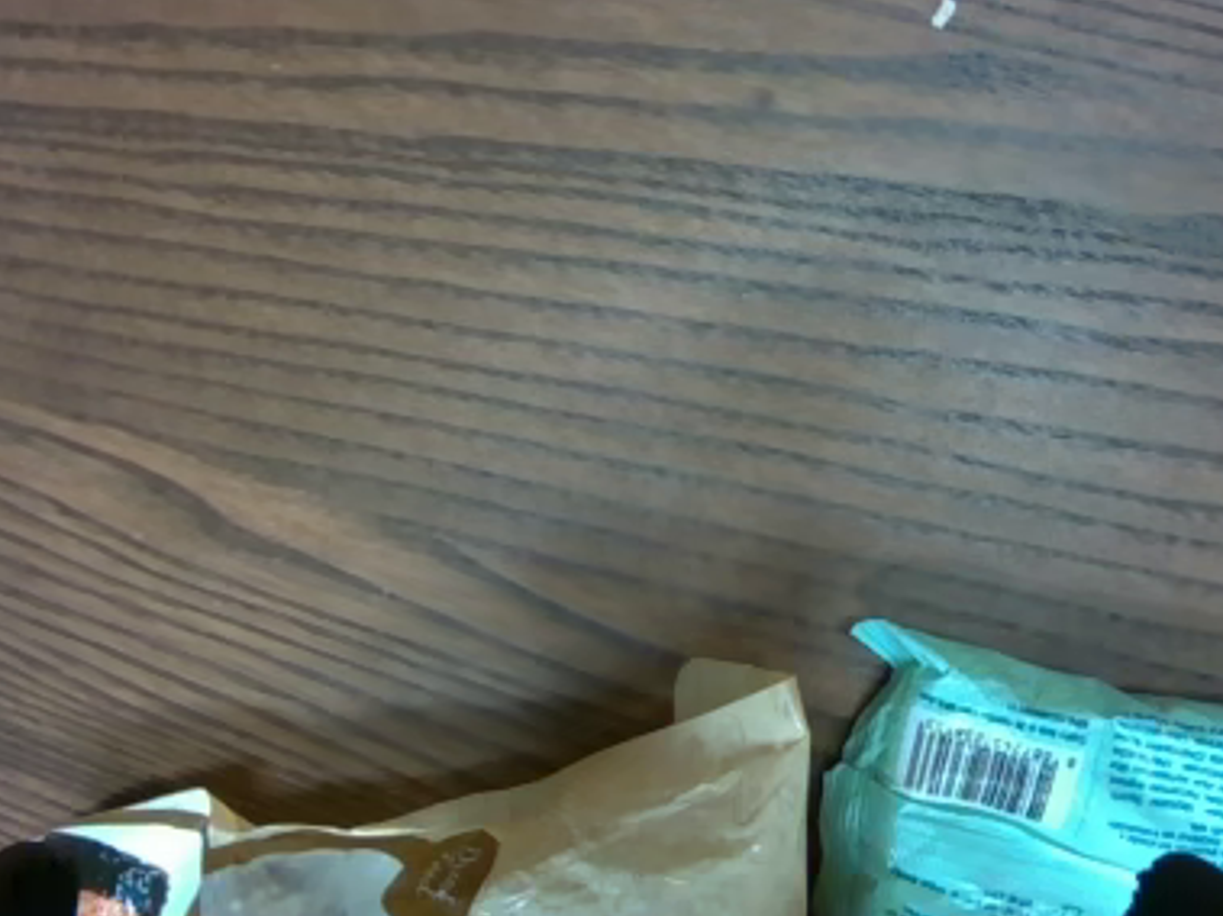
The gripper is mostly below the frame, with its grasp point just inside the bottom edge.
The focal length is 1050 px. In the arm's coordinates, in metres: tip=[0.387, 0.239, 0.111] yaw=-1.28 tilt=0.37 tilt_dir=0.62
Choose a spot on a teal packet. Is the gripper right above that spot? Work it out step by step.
Teal packet: pixel (1021, 778)
Spot straight below the gripper: (705, 647)
Error right in the picture ≈ 0.057 m
Error up in the picture ≈ -0.016 m
Picture right, in the arm's axes = (cos(yaw), sin(yaw)) = (cos(-1.28), sin(-1.28)) = (0.287, -0.958)
Picture up, in the arm's axes = (-sin(yaw), cos(yaw)) = (0.958, 0.287)
Move = error right × picture right + error up × picture up = 0.057 × (0.287, -0.958) + (-0.016) × (0.958, 0.287) = (0.001, -0.059) m
Target = tip + move = (0.387, 0.239) + (0.001, -0.059) = (0.388, 0.180) m
Length of the move = √(0.001² + (-0.059)²) = 0.059 m
Lined up (within 0.02 m)? 0.059 ≥ 0.02, so no
